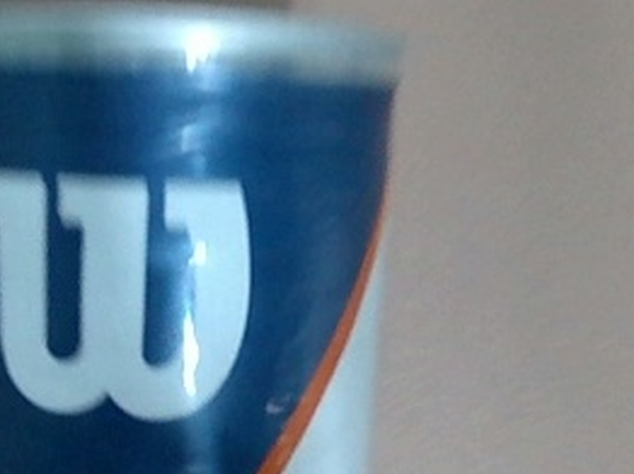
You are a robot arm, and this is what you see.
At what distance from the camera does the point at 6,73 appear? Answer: approx. 12.7 centimeters
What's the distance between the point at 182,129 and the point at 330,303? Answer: approx. 3.6 centimeters
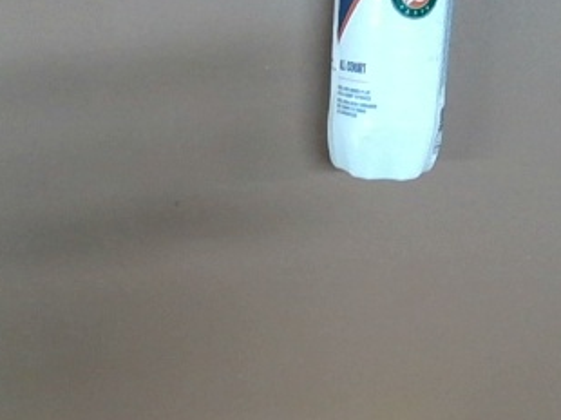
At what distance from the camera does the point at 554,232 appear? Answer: approx. 52.4 centimeters
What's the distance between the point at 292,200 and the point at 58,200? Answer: approx. 17.4 centimeters
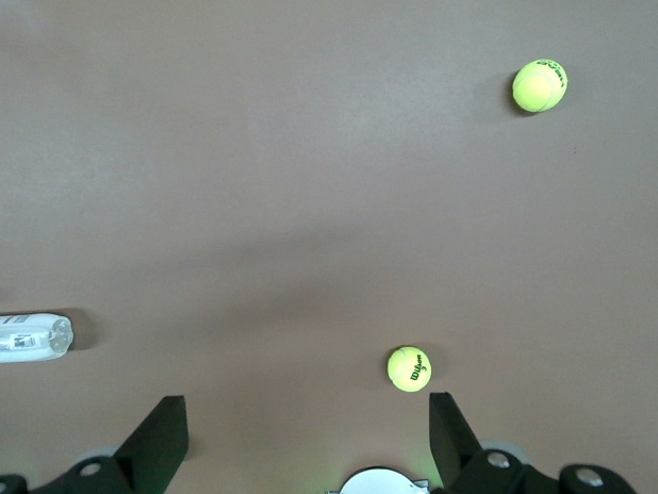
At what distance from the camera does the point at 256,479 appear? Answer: approx. 74.8 centimeters
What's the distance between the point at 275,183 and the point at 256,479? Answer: approx. 53.7 centimeters
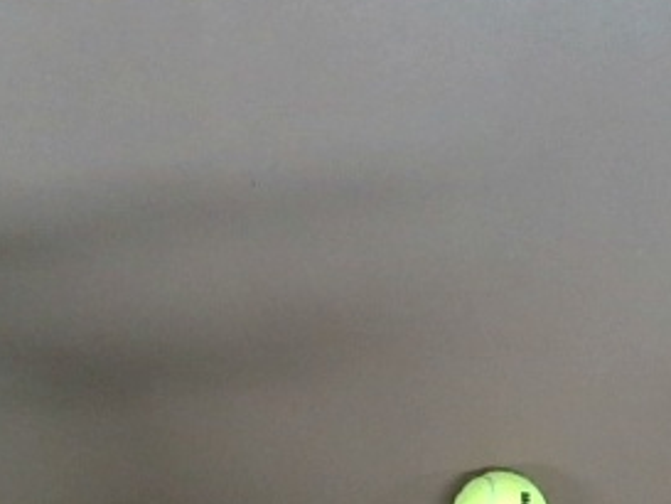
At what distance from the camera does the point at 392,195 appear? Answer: approx. 65.0 centimeters
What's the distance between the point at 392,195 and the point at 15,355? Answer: approx. 29.5 centimeters
